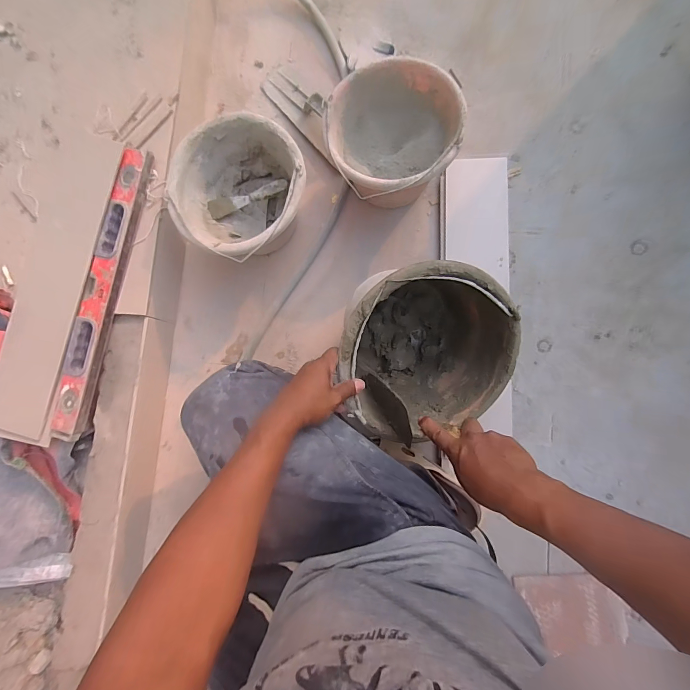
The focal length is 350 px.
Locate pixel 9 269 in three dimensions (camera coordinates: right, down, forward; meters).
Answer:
(-0.687, -0.154, 0.717)

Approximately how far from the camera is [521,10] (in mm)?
728

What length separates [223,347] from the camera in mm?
744

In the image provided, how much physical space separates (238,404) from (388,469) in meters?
0.213

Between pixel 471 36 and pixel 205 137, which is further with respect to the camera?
pixel 471 36

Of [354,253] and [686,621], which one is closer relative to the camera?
[686,621]

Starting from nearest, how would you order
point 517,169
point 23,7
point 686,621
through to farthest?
point 686,621 < point 517,169 < point 23,7

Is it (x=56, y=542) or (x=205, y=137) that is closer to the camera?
(x=205, y=137)

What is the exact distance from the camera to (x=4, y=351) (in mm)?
674

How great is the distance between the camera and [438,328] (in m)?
0.645

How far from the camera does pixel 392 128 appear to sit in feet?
2.232

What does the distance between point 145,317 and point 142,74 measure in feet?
1.670

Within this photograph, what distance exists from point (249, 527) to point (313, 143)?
2.469ft

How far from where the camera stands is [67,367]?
671 mm

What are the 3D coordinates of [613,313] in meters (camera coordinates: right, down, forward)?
(0.518, -0.061, 0.677)

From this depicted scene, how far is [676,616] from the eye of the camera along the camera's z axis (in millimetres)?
255

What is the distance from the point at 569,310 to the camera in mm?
671

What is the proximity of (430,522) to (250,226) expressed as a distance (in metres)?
0.628

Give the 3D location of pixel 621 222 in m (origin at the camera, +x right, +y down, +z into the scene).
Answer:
(0.523, -0.232, 0.663)

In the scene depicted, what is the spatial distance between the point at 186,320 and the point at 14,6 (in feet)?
2.758

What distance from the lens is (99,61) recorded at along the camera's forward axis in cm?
74.2

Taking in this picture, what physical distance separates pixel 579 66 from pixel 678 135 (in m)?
0.233

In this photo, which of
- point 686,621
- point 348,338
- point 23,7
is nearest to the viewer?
point 686,621
